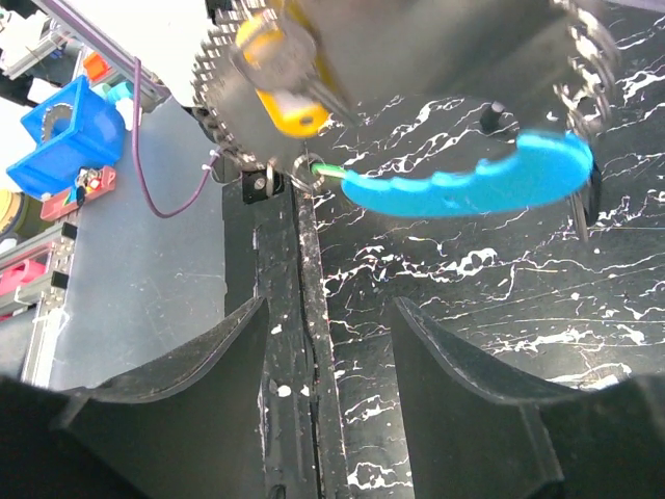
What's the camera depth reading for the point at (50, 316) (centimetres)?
76.0 cm

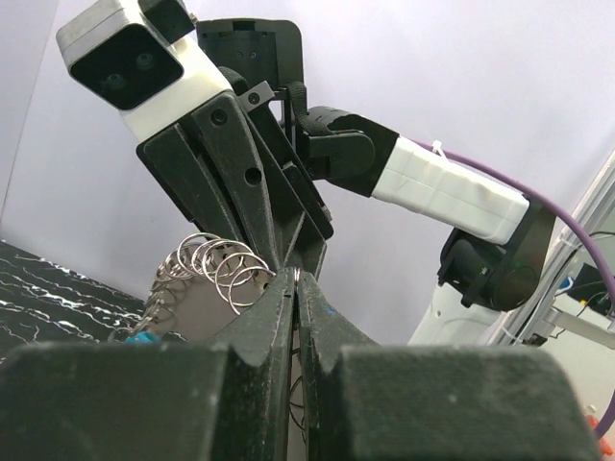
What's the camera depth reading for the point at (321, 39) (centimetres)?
63.5 cm

